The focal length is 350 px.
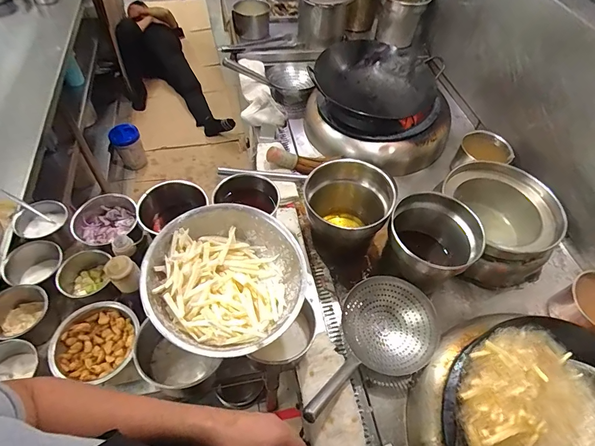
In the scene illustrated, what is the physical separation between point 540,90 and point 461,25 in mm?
561

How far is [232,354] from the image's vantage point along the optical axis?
59.4cm

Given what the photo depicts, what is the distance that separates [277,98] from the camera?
1.618m

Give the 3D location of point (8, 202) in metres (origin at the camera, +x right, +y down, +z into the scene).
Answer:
(-0.735, -0.053, 0.899)

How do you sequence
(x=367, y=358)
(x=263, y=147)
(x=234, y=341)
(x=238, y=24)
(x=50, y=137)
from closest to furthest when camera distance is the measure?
1. (x=234, y=341)
2. (x=367, y=358)
3. (x=263, y=147)
4. (x=50, y=137)
5. (x=238, y=24)

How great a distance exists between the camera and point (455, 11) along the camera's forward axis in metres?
1.526

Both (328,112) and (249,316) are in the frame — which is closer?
(249,316)

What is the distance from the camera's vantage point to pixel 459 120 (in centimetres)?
149.1

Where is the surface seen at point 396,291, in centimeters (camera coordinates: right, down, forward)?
(25.8, 17.8, 91.7)

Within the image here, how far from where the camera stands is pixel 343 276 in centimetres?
107.9

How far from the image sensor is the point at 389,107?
1.295 m

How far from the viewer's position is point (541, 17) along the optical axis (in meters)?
1.089

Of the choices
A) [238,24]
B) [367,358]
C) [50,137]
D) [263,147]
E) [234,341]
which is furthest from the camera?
[238,24]

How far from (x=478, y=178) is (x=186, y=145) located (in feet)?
5.998

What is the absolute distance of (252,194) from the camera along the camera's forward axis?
1.016m

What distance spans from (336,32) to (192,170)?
121.0 centimetres

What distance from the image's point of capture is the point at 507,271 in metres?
1.003

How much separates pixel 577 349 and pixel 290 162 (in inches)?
33.93

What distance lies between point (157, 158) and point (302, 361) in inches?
72.14

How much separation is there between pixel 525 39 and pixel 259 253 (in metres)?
1.142

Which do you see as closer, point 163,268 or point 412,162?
point 163,268

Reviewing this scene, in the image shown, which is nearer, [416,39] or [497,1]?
[497,1]

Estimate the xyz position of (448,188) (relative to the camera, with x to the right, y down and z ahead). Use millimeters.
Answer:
(478, -109, 1116)
